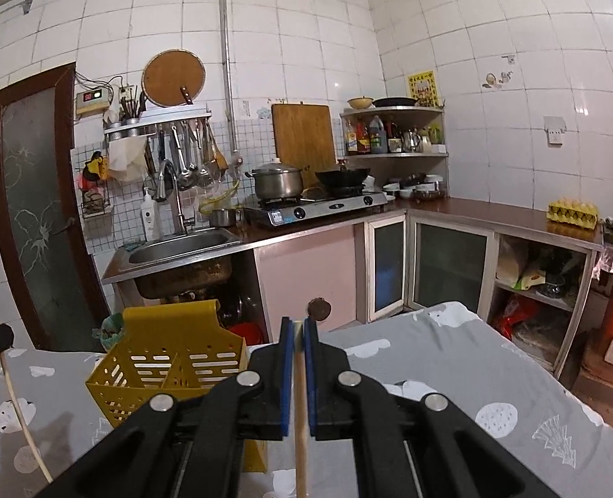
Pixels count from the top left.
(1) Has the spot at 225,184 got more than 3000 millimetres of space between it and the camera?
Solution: No
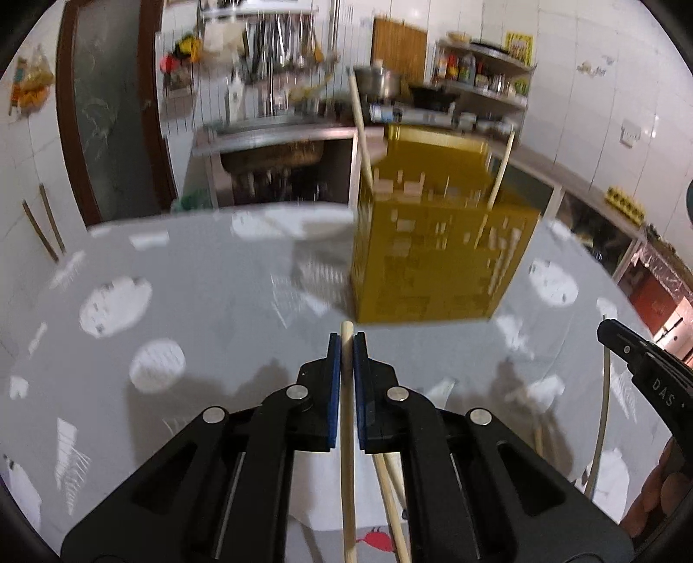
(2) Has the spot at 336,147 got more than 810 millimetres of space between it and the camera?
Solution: Yes
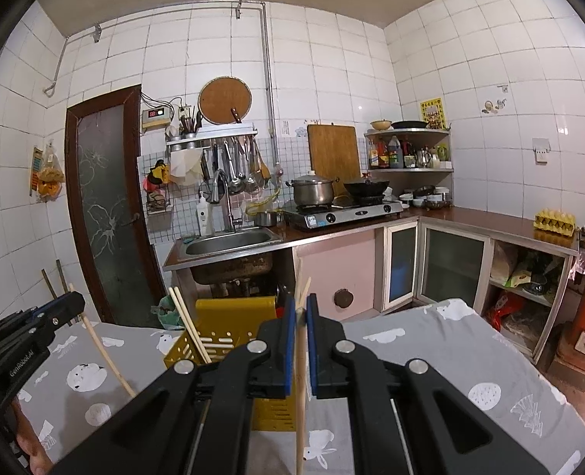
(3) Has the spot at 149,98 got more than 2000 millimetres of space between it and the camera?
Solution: No
